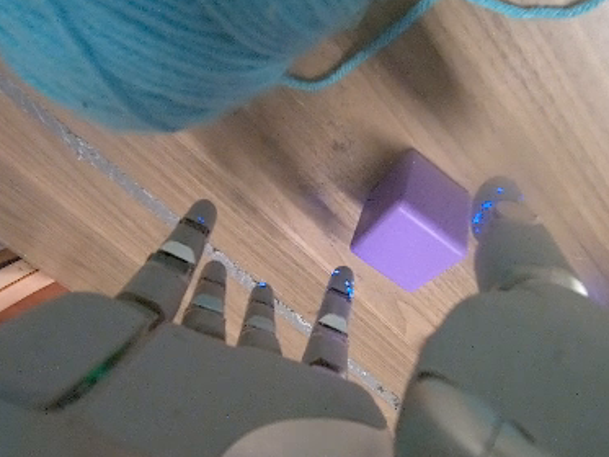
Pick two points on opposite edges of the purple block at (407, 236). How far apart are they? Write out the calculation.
True span: about 5.3 cm
Edges: (381, 271), (452, 179)
Span in the image = sqrt((452 - 381)^2 + (271 - 179)^2) = 116 px
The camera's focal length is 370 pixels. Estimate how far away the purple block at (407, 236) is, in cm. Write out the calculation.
Depth = focal length * true span / span in the image = 370 * 5.3 / 116 = 16.9 cm
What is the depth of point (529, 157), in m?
0.164
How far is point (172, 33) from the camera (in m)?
0.083
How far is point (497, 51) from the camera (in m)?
0.142
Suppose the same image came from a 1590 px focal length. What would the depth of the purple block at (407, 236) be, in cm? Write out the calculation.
Depth = focal length * true span / span in the image = 1590 * 5.3 / 116 = 72.6 cm
